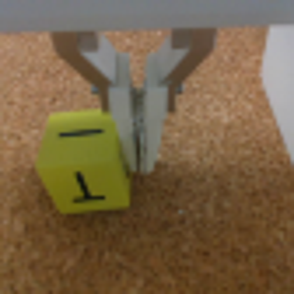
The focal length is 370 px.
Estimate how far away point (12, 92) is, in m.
0.24
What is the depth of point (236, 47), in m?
0.28
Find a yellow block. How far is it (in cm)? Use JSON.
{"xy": [78, 162], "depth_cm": 14.4}
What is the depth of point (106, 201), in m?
0.17
